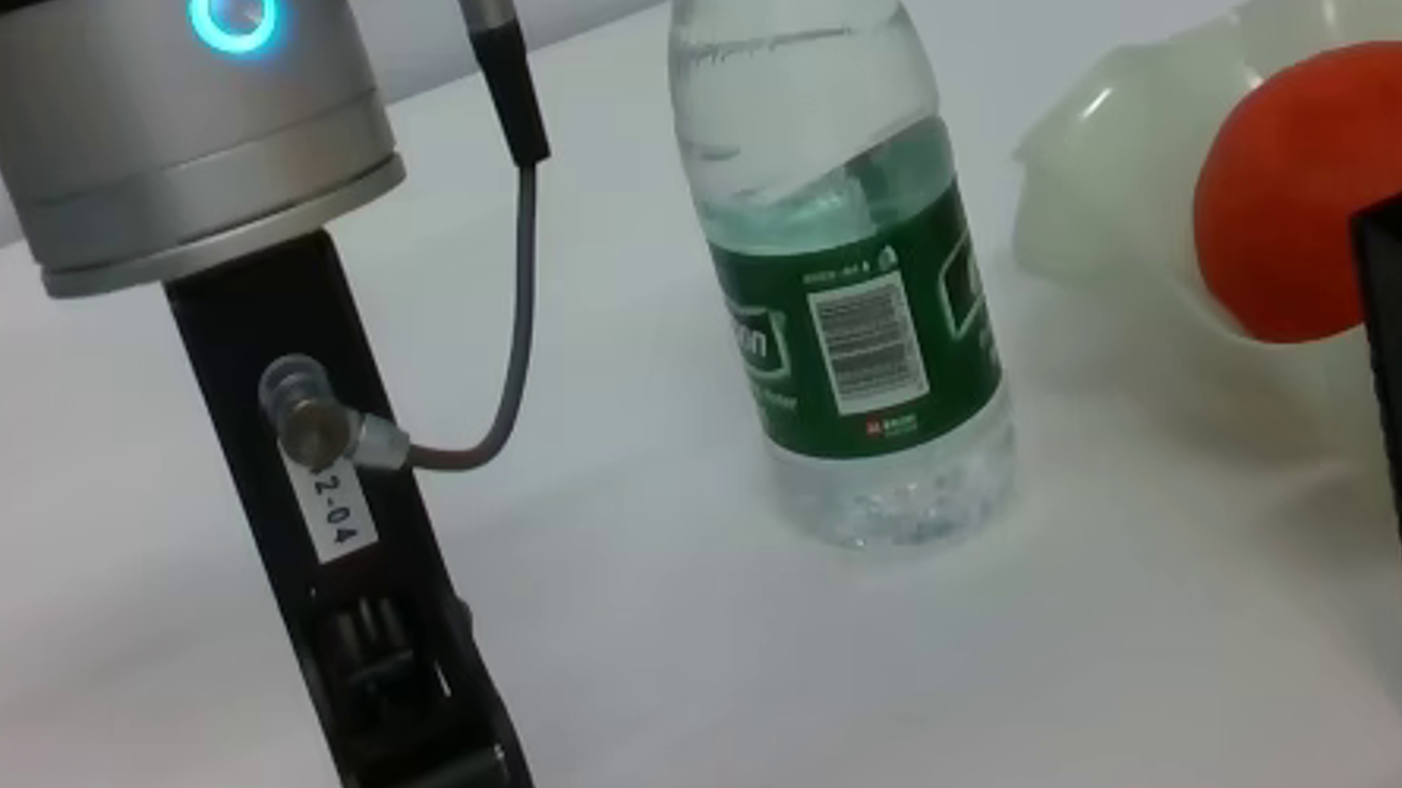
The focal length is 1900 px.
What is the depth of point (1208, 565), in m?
0.413
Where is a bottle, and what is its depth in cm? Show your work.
Position in the image: (839, 272)
Endpoints: (690, 199), (947, 132)
Apparent span = √((947 − 690)² + (199 − 132)²) = 266 px
Actual span ≈ 5.9 cm
Depth = focal length × actual span / apparent span = 1900 × 5.9 / 266 = 42.1 cm
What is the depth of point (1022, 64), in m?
0.724
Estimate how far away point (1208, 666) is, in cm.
38.2
